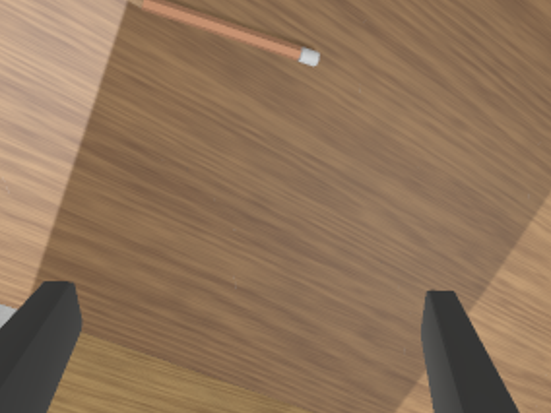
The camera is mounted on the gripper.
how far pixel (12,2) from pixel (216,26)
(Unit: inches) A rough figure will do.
About 4 inches apart.
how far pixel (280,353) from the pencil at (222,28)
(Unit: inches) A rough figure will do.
About 10 inches apart.
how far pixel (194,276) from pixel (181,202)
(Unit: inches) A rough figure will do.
About 2 inches apart.
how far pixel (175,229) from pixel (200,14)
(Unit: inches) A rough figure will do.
About 6 inches apart.
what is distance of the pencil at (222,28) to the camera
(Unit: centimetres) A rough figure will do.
Around 37 centimetres.
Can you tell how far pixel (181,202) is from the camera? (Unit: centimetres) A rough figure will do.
The camera is 42 centimetres from pixel (181,202).
